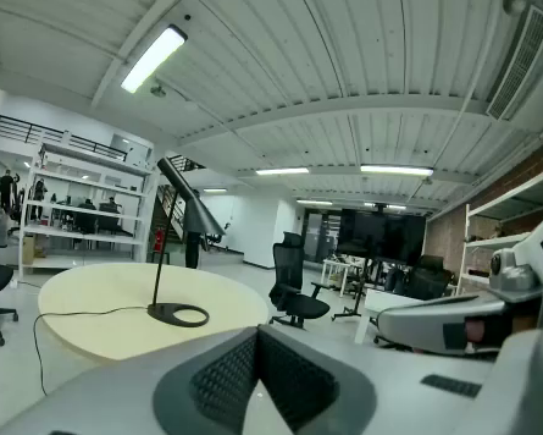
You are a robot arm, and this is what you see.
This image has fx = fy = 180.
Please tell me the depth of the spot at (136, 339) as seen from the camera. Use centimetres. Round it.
About 37 cm.
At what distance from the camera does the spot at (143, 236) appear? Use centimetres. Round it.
About 306 cm.
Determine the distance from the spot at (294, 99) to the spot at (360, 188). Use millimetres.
About 4001 mm.
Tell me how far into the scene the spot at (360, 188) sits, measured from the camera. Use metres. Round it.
About 5.49 m.
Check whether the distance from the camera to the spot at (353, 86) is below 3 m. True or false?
True.
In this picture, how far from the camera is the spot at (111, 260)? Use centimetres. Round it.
About 259 cm.
